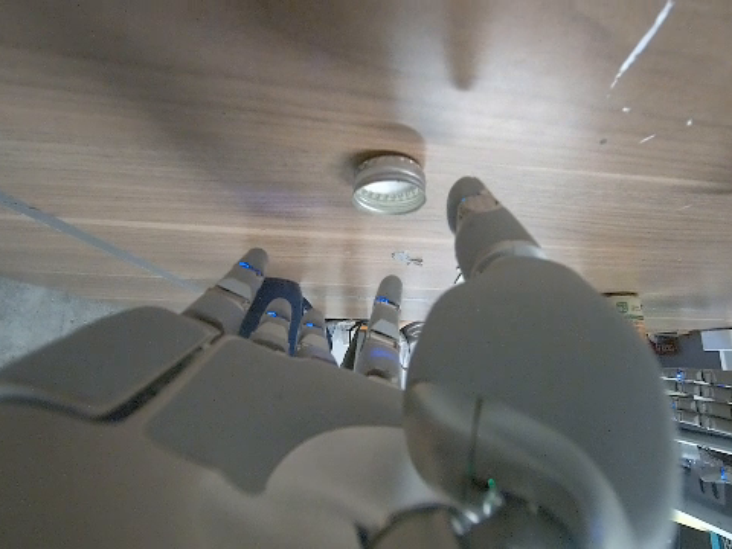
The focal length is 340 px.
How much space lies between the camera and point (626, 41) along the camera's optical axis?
101 mm

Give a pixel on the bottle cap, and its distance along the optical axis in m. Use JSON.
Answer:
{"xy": [389, 183], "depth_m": 0.161}

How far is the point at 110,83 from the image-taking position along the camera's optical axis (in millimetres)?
133

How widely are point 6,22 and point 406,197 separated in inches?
5.79

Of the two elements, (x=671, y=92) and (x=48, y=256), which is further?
(x=48, y=256)

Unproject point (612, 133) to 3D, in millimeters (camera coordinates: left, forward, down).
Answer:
(-106, 140, -56)

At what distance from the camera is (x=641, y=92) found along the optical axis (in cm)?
11.8

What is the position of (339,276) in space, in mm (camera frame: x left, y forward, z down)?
(30, 399, 3)

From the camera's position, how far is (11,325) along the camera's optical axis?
0.485 meters

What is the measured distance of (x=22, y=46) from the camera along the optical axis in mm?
120

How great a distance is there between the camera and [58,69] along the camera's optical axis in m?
0.128

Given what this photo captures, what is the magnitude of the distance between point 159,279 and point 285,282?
0.559 feet

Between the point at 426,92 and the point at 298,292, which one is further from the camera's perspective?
the point at 298,292

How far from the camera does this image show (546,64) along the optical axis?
111mm

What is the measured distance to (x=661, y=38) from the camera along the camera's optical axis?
99mm

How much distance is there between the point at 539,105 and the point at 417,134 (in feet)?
0.162

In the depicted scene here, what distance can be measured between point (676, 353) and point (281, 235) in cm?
277.5

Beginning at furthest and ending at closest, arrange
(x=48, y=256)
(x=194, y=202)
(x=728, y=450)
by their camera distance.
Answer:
(x=728, y=450)
(x=48, y=256)
(x=194, y=202)
